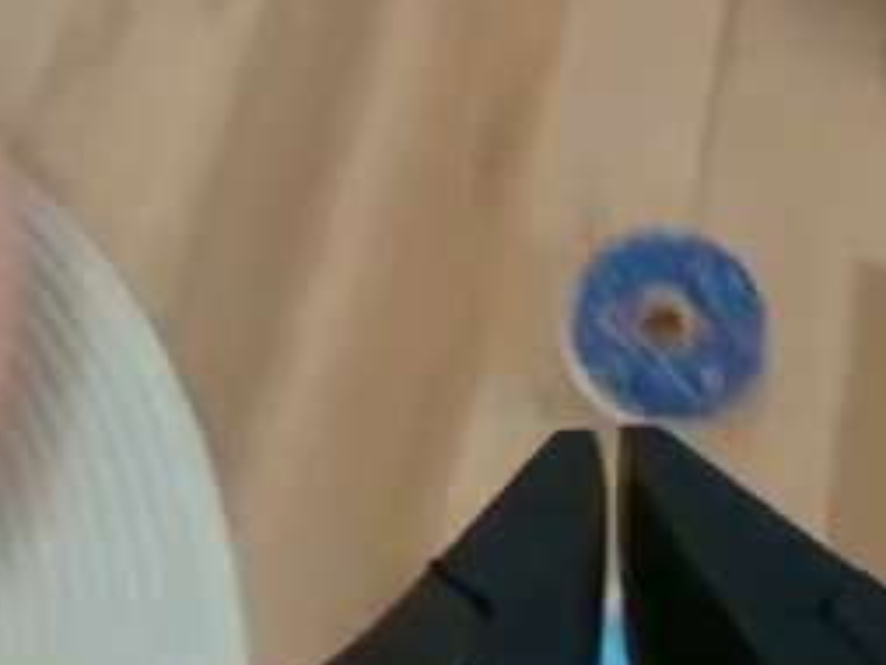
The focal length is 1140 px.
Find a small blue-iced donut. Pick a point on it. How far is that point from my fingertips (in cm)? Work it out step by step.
Where the fingertips would meet: at (618, 489), depth ~ 11.0 cm
Small blue-iced donut: at (670, 323), depth ~ 26.5 cm
Forward = object depth - fingertip depth = 26.5 - 11.0 = 15.5 cm
Right of the fingertips ~ 2.7 cm
Down from the fingertips ~ -1.1 cm
Total distance = sqrt(forward**2 + right**2 + down**2) = sqrt(15.5**2 + 2.7**2 + (-1.1)**2) = 15.8 cm
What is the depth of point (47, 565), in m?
0.253
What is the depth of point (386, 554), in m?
0.259
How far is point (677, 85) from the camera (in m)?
0.304
